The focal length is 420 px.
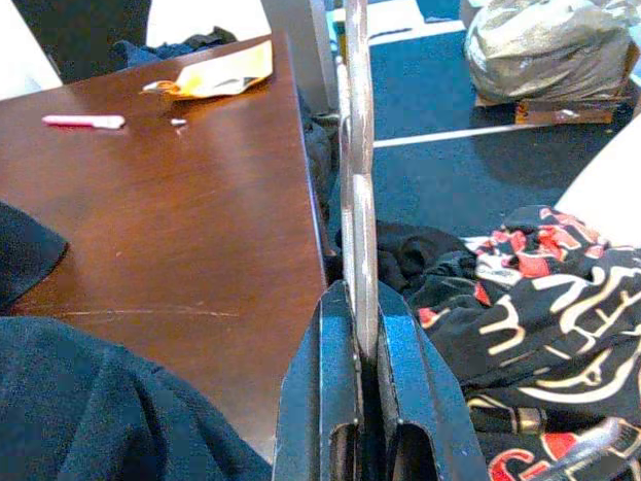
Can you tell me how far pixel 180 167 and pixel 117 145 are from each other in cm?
11.5

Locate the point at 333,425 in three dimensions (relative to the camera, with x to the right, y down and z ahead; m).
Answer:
(0.002, 0.028, 0.064)

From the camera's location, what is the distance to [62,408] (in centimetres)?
12.2

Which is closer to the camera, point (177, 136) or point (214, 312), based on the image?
point (214, 312)

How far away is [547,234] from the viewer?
36.8 cm

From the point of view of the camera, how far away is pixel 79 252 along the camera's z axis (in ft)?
0.976

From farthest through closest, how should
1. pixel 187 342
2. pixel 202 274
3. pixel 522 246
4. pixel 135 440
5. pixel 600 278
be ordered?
pixel 522 246, pixel 600 278, pixel 202 274, pixel 187 342, pixel 135 440

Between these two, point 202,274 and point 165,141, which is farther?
point 165,141

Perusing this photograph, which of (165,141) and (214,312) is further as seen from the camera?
(165,141)

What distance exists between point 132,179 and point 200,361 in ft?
0.743

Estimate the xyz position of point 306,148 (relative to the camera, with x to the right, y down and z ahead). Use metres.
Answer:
(-0.013, -0.078, 0.357)

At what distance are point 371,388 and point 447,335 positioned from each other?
0.268 meters

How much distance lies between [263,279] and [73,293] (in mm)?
126

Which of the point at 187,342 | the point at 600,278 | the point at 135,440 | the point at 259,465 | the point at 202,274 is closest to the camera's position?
the point at 135,440

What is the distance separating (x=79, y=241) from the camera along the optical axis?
0.309 metres

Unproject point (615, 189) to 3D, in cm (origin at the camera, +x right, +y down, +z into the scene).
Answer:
(25.6, -4.5, 36.2)

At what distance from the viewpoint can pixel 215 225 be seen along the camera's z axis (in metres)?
0.295

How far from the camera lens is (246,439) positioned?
170 mm

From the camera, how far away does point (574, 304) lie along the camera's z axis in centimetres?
29.7

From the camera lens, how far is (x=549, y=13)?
1.298 metres

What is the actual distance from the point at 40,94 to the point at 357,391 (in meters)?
0.764

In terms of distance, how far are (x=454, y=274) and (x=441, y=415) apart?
0.394m

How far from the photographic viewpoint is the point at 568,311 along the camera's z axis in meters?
0.298
